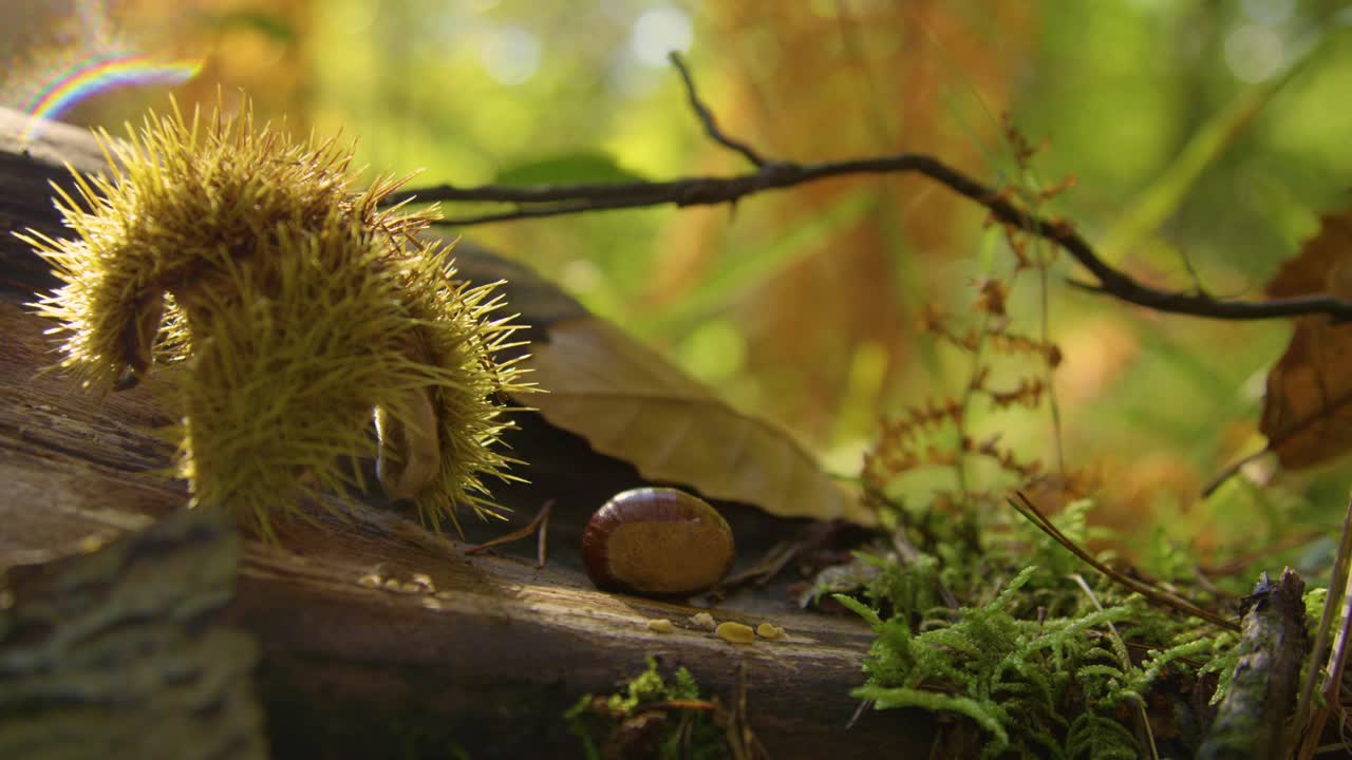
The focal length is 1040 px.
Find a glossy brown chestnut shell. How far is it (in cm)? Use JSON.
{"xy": [657, 544], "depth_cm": 17.1}
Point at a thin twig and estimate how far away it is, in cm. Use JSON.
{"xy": [1114, 575], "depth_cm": 16.4}
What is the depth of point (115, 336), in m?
0.148
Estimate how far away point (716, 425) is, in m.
0.223
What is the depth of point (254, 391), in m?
0.138
